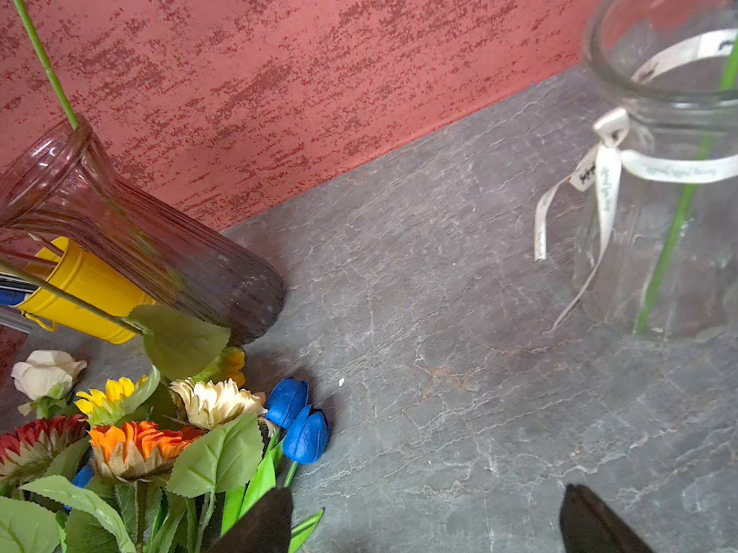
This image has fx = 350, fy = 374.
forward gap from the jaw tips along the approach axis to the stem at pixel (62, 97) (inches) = 8.5
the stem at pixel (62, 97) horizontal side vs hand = left
